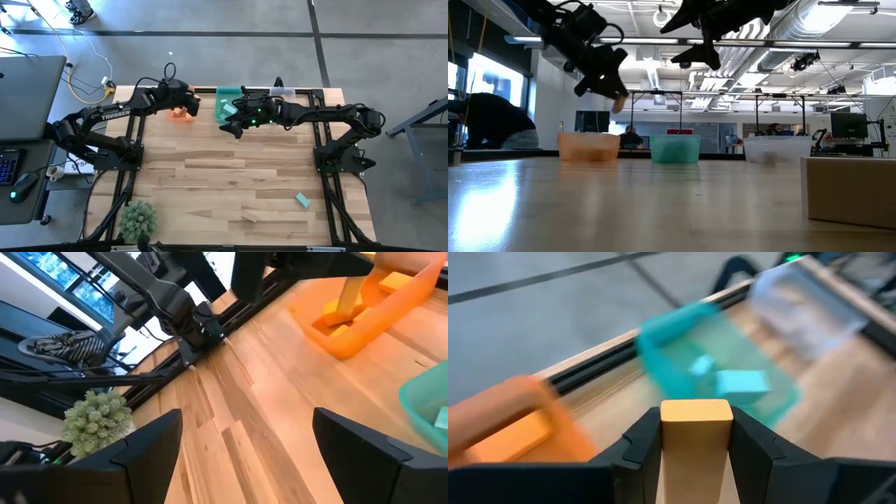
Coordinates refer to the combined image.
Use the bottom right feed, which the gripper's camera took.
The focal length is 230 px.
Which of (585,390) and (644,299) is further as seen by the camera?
(644,299)

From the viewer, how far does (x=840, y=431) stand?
13.50 inches

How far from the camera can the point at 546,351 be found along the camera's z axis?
4.002 ft

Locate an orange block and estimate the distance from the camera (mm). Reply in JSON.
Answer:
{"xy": [697, 441], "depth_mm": 95}

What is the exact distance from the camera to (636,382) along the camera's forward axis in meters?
0.300

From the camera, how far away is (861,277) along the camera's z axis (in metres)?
2.200

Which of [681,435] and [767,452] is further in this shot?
[681,435]

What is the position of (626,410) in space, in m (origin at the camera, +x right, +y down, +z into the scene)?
(-0.057, 0.037, 0.277)

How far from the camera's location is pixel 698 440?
0.309ft

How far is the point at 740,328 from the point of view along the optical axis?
411 millimetres

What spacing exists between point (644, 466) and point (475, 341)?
4.928ft

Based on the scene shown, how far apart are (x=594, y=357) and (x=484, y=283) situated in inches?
63.17

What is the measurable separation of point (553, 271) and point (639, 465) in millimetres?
1882

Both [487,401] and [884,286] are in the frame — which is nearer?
[487,401]

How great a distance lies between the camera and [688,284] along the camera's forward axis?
1.868 meters

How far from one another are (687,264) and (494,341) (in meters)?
1.601

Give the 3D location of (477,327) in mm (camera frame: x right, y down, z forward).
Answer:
(-1047, -278, 1196)

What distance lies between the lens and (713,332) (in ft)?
1.128
